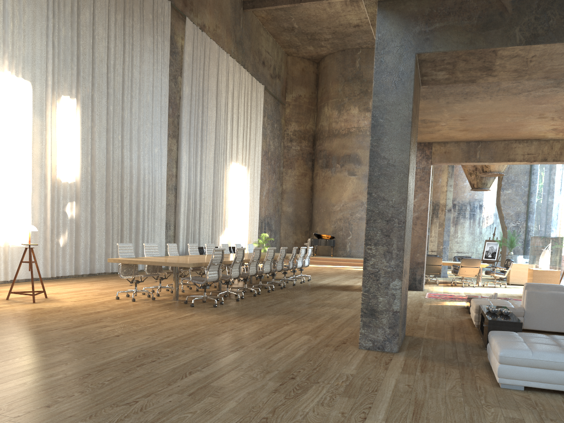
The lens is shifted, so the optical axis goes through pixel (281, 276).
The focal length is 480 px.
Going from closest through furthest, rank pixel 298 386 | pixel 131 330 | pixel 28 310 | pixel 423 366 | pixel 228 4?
pixel 298 386 → pixel 423 366 → pixel 131 330 → pixel 28 310 → pixel 228 4

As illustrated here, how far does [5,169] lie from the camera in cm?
1017

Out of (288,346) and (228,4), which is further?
(228,4)

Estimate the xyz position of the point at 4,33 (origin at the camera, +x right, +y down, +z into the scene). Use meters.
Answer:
(-5.71, -5.01, 9.97)

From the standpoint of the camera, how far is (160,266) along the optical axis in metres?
9.98

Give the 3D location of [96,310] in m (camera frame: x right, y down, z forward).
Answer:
(-2.89, 0.52, 7.52)

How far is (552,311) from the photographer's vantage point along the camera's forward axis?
7.01 meters

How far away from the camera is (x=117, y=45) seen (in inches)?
522

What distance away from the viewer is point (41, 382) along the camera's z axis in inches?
153

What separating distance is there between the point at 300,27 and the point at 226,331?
21.8 meters

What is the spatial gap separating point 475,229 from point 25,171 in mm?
21064

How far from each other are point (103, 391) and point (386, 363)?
2.72 meters

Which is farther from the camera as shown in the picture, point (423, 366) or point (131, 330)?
point (131, 330)

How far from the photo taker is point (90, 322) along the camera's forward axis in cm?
651

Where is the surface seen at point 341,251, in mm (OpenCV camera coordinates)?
(3323, -1389, 26916)

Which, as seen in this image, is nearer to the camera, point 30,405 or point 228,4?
point 30,405

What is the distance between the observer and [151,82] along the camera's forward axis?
14886 mm

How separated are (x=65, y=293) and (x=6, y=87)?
456 centimetres

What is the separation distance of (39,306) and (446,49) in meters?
6.77

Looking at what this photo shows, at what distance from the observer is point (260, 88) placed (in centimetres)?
2340

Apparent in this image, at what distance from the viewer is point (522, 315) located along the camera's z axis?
7.14 m

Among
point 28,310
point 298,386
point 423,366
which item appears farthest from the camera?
point 28,310

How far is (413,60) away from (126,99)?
425 inches
